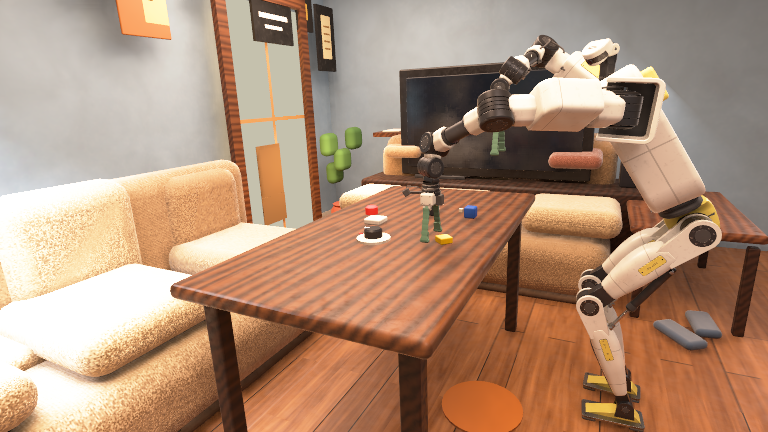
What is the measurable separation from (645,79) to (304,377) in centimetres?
185.6

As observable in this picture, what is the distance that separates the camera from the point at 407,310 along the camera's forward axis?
42.83 inches

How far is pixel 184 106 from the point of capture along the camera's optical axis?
3.23 meters

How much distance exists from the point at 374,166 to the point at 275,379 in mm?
3110

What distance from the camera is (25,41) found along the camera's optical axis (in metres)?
2.32

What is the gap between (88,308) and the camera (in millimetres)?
1669

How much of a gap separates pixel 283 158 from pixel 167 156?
3.547ft

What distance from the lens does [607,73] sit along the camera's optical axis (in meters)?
1.54

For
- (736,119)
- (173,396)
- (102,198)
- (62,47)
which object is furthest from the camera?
(736,119)

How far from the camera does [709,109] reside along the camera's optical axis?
11.159 feet

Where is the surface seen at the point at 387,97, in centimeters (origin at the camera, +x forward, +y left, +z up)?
(459.1, -3.7, 126.0)

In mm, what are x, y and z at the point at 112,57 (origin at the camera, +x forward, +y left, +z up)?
(2734, 1719, 1004)

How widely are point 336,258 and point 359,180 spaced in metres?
3.58

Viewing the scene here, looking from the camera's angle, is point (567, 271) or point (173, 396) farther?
point (567, 271)

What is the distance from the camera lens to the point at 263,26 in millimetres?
3600

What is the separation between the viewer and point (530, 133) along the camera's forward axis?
326.2 centimetres

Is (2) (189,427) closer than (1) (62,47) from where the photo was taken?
Yes

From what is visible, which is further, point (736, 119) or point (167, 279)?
point (736, 119)

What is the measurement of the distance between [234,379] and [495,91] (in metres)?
1.24

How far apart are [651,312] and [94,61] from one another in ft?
12.15

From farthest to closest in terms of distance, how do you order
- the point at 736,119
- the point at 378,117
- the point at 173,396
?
the point at 378,117, the point at 736,119, the point at 173,396

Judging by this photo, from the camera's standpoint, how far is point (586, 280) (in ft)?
6.01

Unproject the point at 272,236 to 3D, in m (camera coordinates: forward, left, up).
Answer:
(2.482, 0.641, -0.118)
